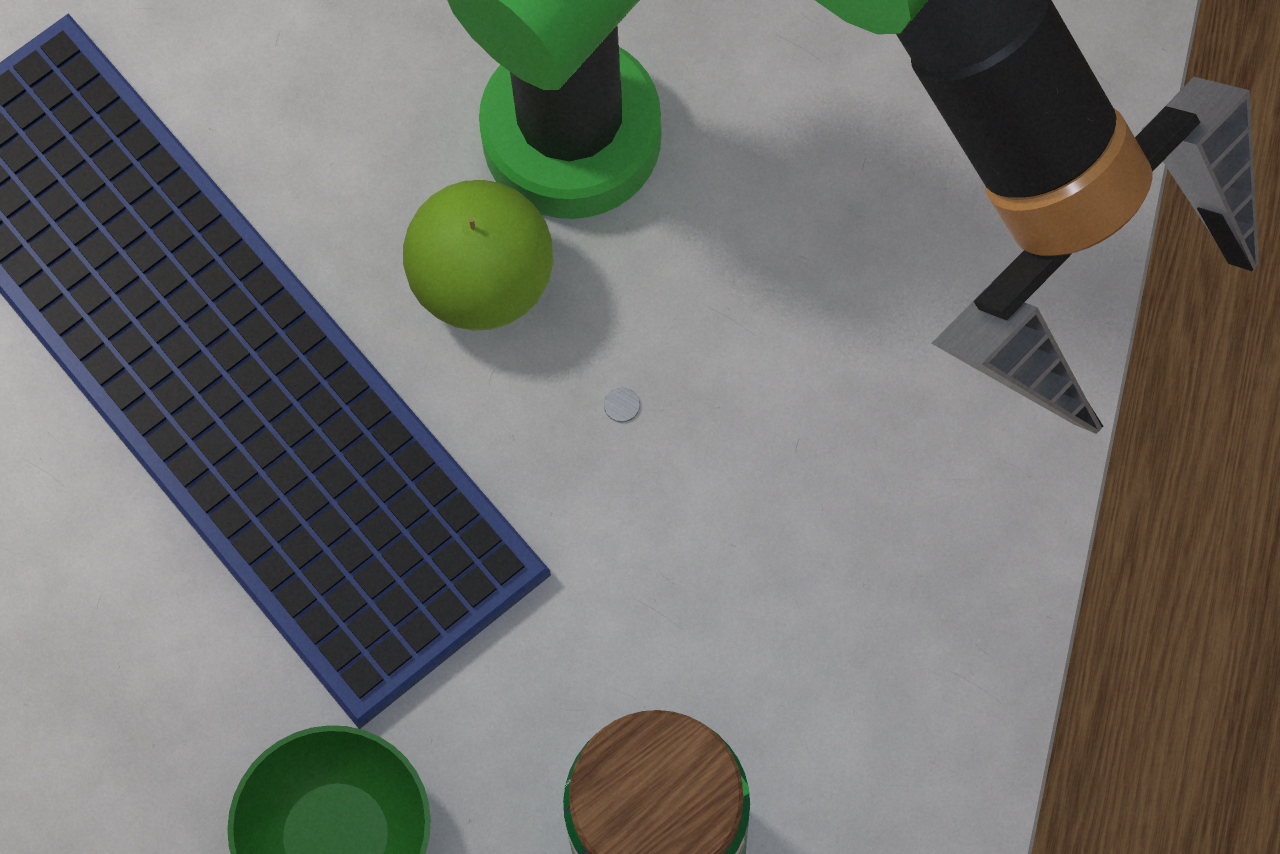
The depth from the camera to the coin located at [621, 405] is 1.52 metres.
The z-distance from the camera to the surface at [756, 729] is 1.46 metres.
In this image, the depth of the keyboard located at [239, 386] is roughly 1.51 metres.
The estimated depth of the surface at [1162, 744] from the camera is 2.28 metres.
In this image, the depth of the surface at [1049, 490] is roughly 1.50 metres.
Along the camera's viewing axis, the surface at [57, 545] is 1.50 metres out.
